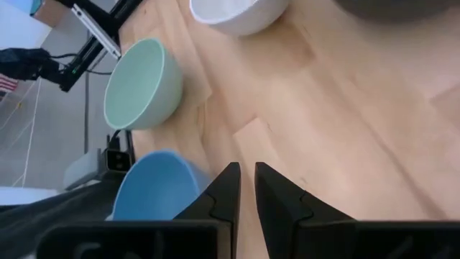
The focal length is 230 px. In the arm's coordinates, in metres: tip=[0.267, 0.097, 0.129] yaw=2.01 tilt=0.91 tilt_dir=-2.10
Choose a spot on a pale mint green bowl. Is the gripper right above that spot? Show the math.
Pale mint green bowl: pixel (144, 88)
Where the gripper would land: (329, 193)
Offset right in the picture ≈ -0.278 m
Offset up in the picture ≈ 0.191 m
Picture right, in the arm's axes = (cos(yaw), sin(yaw)) = (cos(2.01), sin(2.01)) = (-0.425, 0.905)
Picture up, in the arm's axes = (-sin(yaw), cos(yaw)) = (-0.905, -0.425)
Move = offset right × picture right + offset up × picture up = -0.278 × (-0.425, 0.905) + 0.191 × (-0.905, -0.425) = (-0.055, -0.333) m
Target = tip + move = (0.267, 0.097) + (-0.055, -0.333) = (0.212, -0.236) m
Length of the move = √((-0.055)² + (-0.333)²) = 0.338 m
Lined up (within 0.02 m)? 0.338 ≥ 0.02, so no
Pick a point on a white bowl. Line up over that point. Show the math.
White bowl: pixel (238, 17)
Where the gripper would land: (329, 193)
Offset right in the picture ≈ -0.052 m
Offset up in the picture ≈ 0.187 m
Picture right, in the arm's axes = (cos(yaw), sin(yaw)) = (cos(2.01), sin(2.01)) = (-0.425, 0.905)
Picture up, in the arm's axes = (-sin(yaw), cos(yaw)) = (-0.905, -0.425)
Move = offset right × picture right + offset up × picture up = -0.052 × (-0.425, 0.905) + 0.187 × (-0.905, -0.425) = (-0.147, -0.127) m
Target = tip + move = (0.267, 0.097) + (-0.147, -0.127) = (0.120, -0.030) m
Length of the move = √((-0.147)² + (-0.127)²) = 0.194 m
Lined up before moving (within 0.02 m)? 0.194 ≥ 0.02, so no
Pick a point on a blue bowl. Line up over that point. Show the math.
Blue bowl: pixel (163, 183)
Where the gripper would land: (329, 193)
Offset right in the picture ≈ -0.198 m
Offset up in the picture ≈ 0.020 m
Picture right, in the arm's axes = (cos(yaw), sin(yaw)) = (cos(2.01), sin(2.01)) = (-0.425, 0.905)
Picture up, in the arm's axes = (-sin(yaw), cos(yaw)) = (-0.905, -0.425)
Move = offset right × picture right + offset up × picture up = -0.198 × (-0.425, 0.905) + 0.020 × (-0.905, -0.425) = (0.066, -0.188) m
Target = tip + move = (0.267, 0.097) + (0.066, -0.188) = (0.333, -0.091) m
Length of the move = √(0.066² + (-0.188)²) = 0.199 m
Lined up before moving (within 0.02 m)? 0.199 ≥ 0.02, so no
